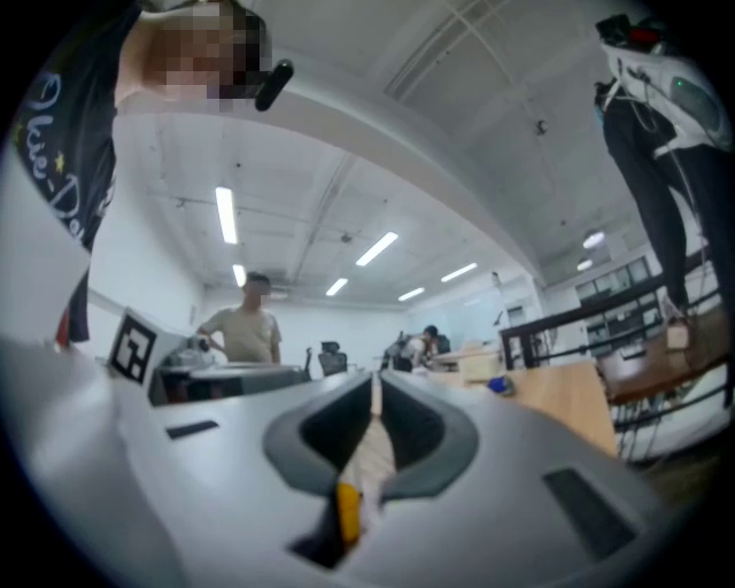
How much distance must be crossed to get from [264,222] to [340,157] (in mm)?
1995

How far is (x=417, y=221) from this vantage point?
3.76 metres

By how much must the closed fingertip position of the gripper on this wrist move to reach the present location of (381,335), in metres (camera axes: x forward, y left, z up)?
(6.790, -0.347, -1.922)

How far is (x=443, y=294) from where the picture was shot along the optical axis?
6443mm

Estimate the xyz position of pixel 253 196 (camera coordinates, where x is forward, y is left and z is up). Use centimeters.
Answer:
(234.2, 201.8, 152.6)

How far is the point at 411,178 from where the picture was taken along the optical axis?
1.14 meters

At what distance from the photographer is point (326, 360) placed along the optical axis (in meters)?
2.31

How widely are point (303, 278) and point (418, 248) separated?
12.903ft

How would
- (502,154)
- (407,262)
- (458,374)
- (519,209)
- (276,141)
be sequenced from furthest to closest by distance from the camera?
(407,262)
(519,209)
(502,154)
(276,141)
(458,374)

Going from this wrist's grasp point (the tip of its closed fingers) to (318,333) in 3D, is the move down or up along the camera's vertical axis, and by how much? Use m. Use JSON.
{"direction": "down", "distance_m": 1.531}

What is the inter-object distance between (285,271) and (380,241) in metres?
3.39

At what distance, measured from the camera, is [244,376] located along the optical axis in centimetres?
11.9

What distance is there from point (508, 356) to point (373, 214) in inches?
131.21

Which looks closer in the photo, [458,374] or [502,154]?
[458,374]

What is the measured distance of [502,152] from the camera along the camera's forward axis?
1916 millimetres

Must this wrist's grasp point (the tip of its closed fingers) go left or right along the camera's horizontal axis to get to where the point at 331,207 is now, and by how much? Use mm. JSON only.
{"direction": "left", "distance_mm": 742}

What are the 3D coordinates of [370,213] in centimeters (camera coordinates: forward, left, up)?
(339.8, 6.7, 155.4)

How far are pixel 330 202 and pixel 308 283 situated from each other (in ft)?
11.66

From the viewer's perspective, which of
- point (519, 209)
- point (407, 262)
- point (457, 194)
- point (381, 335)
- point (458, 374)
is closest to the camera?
point (458, 374)

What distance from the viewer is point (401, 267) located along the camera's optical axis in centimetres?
592.5

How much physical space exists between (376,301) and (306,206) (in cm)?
497.5

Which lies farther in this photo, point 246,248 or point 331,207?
point 246,248

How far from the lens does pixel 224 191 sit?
1515 millimetres

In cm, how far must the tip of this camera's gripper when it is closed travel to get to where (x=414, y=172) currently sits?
136.6

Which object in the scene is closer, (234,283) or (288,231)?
(288,231)

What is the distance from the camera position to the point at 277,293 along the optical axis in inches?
198.44

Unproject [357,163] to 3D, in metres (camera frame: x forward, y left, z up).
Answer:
(2.120, 0.225, 1.758)
